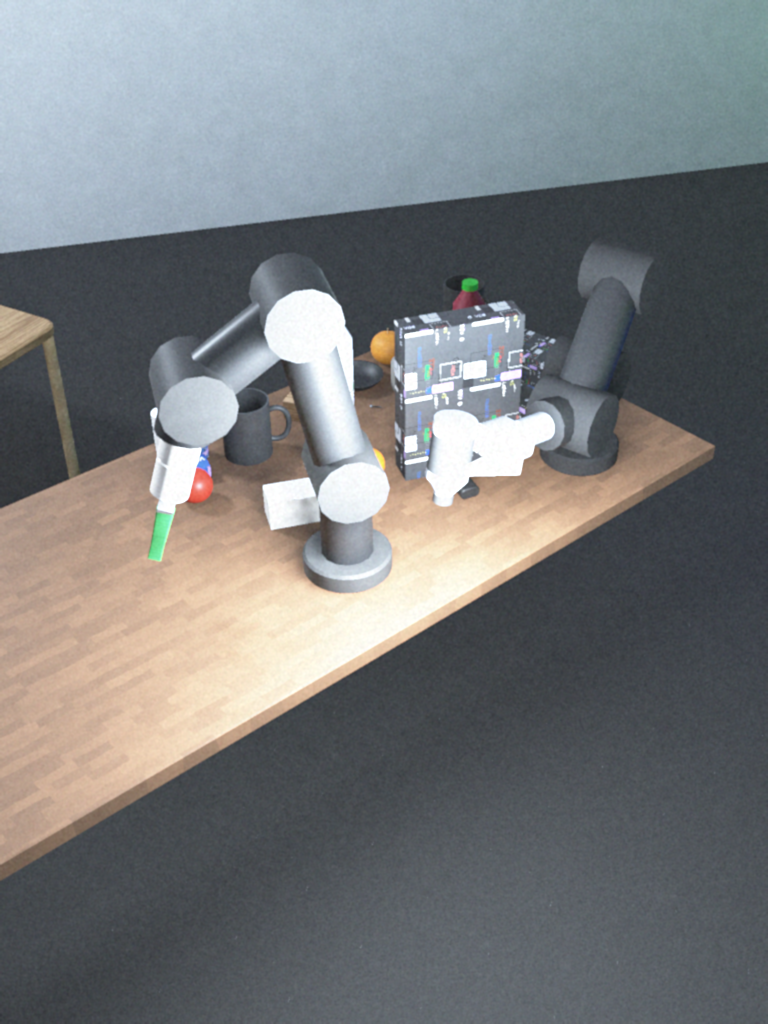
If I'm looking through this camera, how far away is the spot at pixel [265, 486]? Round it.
approx. 7ft

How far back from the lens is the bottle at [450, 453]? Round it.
approx. 6ft

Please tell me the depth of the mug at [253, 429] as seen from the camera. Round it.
approx. 7ft

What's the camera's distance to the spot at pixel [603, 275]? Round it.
approx. 7ft

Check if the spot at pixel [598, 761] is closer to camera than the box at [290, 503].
no

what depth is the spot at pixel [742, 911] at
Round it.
approx. 7ft

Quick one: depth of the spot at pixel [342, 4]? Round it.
approx. 14ft

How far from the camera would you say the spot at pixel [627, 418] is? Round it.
approx. 7ft

